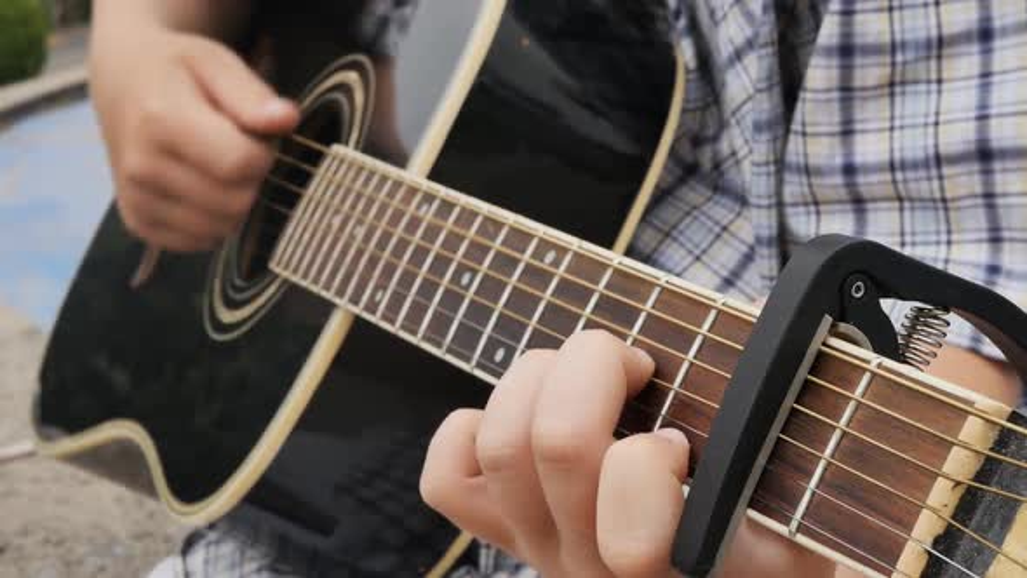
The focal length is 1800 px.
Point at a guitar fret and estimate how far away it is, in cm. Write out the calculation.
Pixel: (832, 448)
Opposite edges: (789, 535), (876, 359)
Apparent size = √((876 − 789)² + (535 − 359)²) = 196 px
True size ≈ 4.9 cm
Depth = focal length × true size / apparent size = 1800 × 4.9 / 196 = 45.0 cm
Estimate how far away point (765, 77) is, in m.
0.620
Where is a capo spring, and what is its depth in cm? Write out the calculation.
Pixel: (923, 335)
Opposite edges: (909, 364), (935, 307)
Apparent size = √((935 − 909)² + (364 − 307)²) = 63 px
True size ≈ 1.6 cm
Depth = focal length × true size / apparent size = 1800 × 1.6 / 63 = 45.7 cm
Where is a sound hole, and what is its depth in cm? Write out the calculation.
Pixel: (289, 194)
Opposite edges: (239, 288), (335, 96)
Apparent size = √((335 − 239)² + (288 − 96)²) = 215 px
True size ≈ 8.6 cm
Depth = focal length × true size / apparent size = 1800 × 8.6 / 215 = 72.0 cm
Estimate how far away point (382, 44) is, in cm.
71.2
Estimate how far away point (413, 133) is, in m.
0.658
